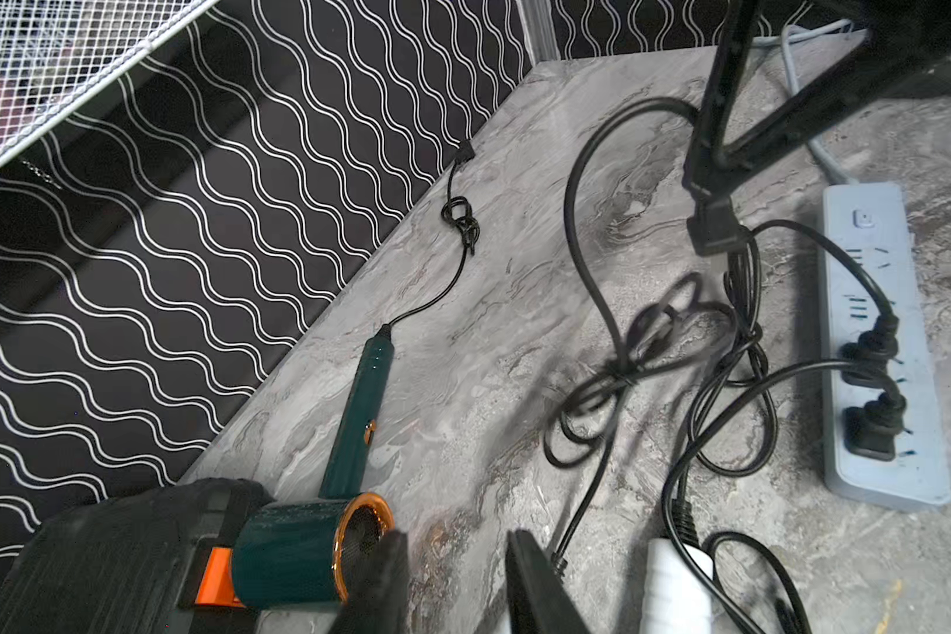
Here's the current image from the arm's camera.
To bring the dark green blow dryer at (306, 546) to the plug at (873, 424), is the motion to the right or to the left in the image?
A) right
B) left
A
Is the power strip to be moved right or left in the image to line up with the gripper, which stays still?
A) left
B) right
A
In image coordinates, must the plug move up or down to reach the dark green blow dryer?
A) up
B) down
B
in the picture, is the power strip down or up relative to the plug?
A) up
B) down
A
